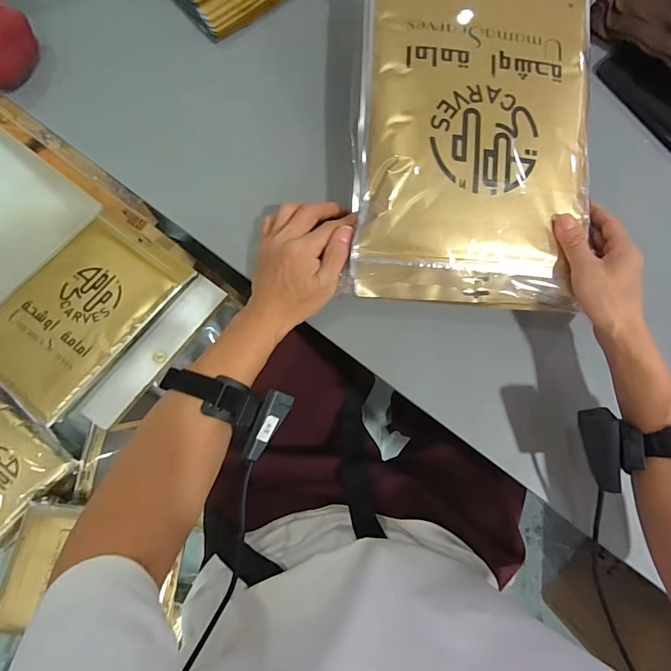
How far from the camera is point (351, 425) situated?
53.7 cm

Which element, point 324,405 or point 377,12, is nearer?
point 377,12

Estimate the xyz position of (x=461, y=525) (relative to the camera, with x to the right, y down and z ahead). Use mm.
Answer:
(166, 242, 504)

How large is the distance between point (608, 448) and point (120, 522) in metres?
0.407

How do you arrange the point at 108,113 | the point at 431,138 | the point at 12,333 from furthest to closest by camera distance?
the point at 12,333 > the point at 108,113 > the point at 431,138

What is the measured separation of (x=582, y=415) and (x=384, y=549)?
0.230 metres

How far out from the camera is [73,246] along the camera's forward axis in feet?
2.762

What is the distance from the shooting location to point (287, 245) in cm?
37.7

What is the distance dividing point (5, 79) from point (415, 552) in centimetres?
65.0

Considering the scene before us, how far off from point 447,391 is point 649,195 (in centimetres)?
39.0

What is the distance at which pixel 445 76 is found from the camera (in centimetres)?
35.9

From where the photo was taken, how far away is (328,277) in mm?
381

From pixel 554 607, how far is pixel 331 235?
1.185m

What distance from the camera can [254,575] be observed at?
43.7 centimetres

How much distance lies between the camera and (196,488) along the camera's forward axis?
34.5 cm

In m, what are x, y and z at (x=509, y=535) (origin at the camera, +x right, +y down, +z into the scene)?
(0.224, 0.251, 0.491)

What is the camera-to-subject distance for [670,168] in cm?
44.5

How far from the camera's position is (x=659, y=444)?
0.317 meters

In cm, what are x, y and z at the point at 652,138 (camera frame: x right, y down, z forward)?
(40.5, -25.1, 43.7)

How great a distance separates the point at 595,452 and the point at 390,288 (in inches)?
9.69

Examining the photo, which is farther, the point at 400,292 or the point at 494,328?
the point at 494,328

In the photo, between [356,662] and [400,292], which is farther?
[400,292]

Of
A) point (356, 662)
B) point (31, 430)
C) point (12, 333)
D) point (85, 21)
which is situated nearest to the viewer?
point (356, 662)
